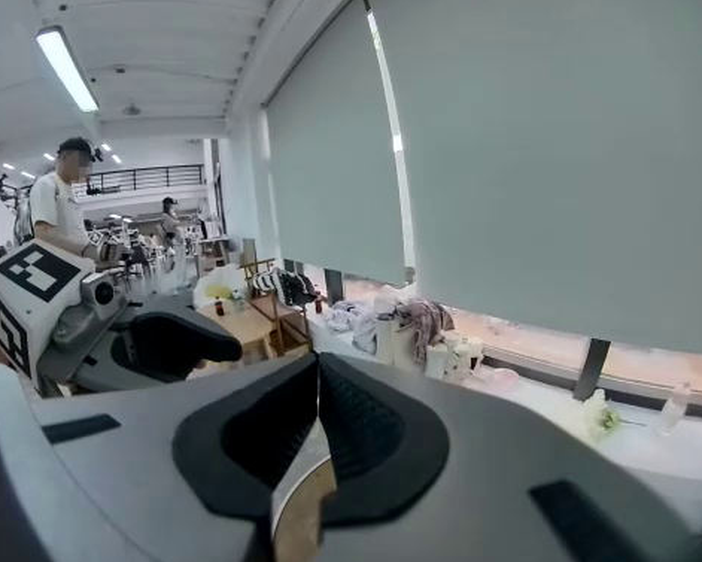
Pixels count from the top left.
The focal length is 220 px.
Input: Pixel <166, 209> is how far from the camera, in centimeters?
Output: about 286.7 centimeters
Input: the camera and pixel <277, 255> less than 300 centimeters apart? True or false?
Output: true
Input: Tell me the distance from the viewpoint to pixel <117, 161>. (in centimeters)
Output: about 334.5 centimeters
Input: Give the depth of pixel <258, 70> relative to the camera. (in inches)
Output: about 55.8 inches
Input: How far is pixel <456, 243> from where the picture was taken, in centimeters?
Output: about 92.9 centimeters
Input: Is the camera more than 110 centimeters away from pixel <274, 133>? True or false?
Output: true
